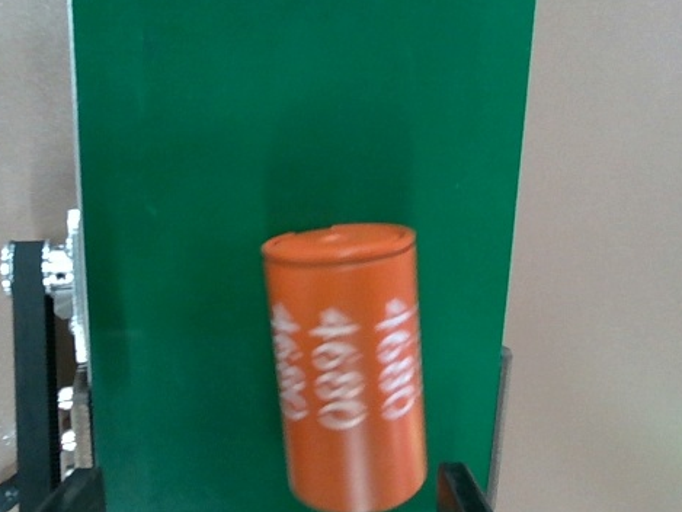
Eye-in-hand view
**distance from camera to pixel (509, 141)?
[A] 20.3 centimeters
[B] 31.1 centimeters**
A

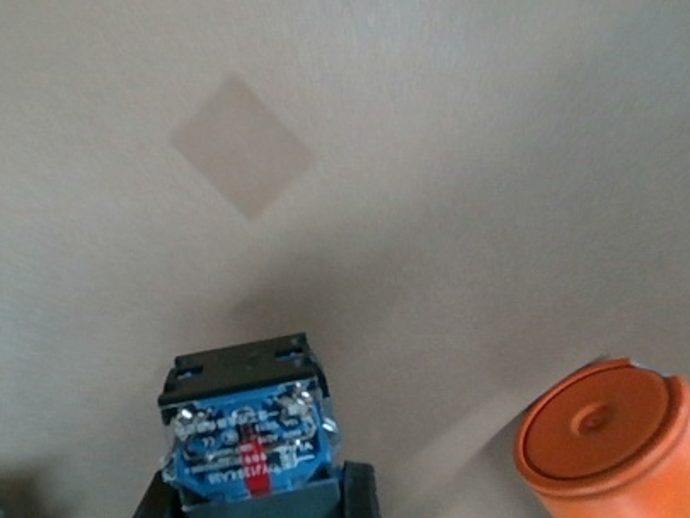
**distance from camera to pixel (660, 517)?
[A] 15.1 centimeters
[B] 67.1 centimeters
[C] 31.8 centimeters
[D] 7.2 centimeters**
A

